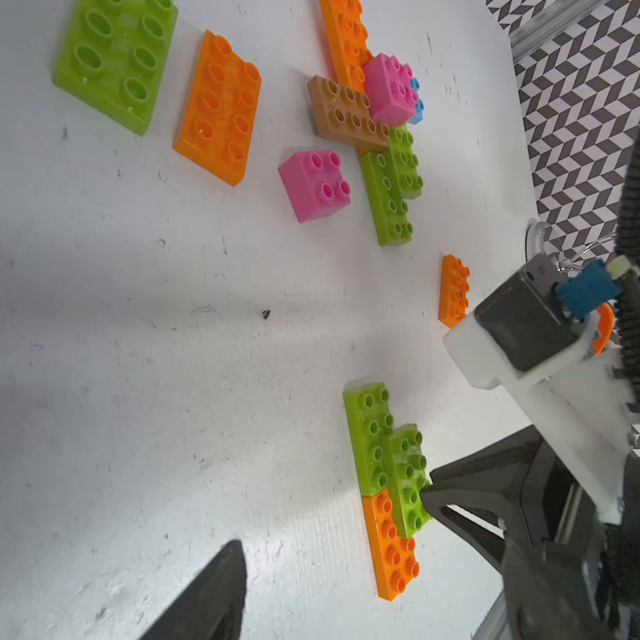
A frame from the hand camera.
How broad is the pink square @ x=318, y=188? About 0.036 m
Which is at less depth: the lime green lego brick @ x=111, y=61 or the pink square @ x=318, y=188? The lime green lego brick
